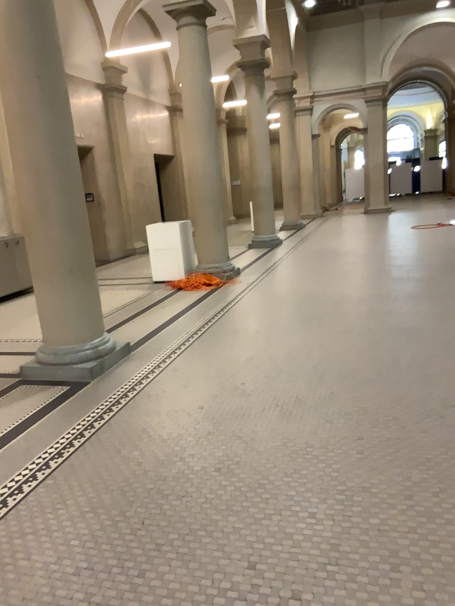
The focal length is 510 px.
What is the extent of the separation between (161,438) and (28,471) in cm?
78

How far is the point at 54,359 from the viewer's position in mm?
4523

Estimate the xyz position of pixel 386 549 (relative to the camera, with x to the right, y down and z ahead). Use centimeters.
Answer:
(65, 103, 205)

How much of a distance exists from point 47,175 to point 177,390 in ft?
6.67

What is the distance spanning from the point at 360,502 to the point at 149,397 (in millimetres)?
1887

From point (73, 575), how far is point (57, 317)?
105 inches

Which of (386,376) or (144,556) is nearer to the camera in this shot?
(144,556)

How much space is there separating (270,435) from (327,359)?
4.31 feet

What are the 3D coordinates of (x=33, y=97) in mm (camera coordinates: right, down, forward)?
(-1526, -1575, 3996)

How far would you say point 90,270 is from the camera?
4.57m

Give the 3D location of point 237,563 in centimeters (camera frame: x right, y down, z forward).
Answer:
(4, 108, 205)

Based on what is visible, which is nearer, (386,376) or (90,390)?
(386,376)

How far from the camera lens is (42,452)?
3098mm

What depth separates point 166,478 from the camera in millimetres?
2709

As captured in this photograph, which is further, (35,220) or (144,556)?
(35,220)

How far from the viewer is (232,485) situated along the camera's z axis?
2592 millimetres

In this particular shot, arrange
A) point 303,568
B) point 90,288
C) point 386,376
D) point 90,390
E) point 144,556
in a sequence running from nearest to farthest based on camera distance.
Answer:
point 303,568 → point 144,556 → point 386,376 → point 90,390 → point 90,288

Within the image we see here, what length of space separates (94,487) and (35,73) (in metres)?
3.15

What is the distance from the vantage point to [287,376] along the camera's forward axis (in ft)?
12.9

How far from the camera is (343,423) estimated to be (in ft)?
10.2

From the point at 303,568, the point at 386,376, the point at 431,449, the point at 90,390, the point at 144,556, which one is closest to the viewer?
the point at 303,568

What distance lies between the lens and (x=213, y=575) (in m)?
1.99

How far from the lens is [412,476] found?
2.51 m
